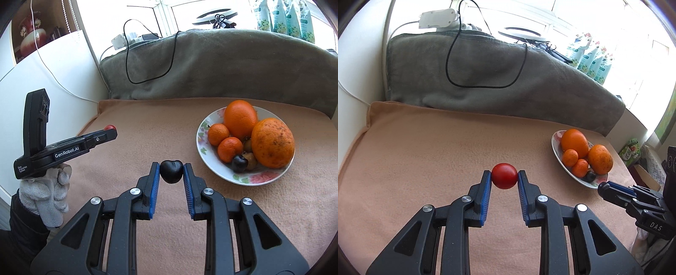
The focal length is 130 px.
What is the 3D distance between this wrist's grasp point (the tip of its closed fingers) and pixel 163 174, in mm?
12

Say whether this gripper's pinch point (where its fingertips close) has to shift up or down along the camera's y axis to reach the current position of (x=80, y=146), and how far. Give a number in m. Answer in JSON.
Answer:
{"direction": "up", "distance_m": 0.021}

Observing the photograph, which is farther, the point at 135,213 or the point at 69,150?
the point at 69,150

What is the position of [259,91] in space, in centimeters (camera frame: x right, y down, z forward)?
(22.0, -10.4, 25.4)

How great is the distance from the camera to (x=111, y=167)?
257 millimetres

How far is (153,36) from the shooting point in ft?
1.099

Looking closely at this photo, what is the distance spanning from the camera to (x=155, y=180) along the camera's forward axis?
9.4 cm

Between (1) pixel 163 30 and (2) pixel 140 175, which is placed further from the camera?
(1) pixel 163 30

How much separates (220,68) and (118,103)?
384 millimetres

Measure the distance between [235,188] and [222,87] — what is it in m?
0.235

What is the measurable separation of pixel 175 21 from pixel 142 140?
106.8cm

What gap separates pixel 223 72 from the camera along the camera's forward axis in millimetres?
259

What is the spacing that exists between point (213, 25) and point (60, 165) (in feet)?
1.582

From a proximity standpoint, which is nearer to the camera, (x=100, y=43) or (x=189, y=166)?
(x=189, y=166)

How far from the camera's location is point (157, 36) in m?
0.332

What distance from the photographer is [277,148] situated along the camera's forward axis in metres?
0.117

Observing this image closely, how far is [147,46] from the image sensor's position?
288mm

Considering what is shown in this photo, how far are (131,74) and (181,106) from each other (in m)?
0.195

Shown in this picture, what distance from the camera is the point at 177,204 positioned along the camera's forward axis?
16.6 cm

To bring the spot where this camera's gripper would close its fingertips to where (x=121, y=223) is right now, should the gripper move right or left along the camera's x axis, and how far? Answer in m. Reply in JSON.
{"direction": "left", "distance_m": 0.025}

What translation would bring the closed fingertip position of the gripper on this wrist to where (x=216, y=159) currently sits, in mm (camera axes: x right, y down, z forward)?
(70, 4, 60)

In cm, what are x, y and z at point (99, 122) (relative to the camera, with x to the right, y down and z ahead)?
(-26.3, -3.8, 43.3)

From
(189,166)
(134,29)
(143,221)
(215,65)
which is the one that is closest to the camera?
(189,166)

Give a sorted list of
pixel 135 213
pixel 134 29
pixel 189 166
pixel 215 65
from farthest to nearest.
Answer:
pixel 134 29, pixel 215 65, pixel 189 166, pixel 135 213

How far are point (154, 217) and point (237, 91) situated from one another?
12.56 inches

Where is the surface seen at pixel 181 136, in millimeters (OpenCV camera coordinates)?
(23, 7, 271)

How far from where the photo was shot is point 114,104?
47.3 cm
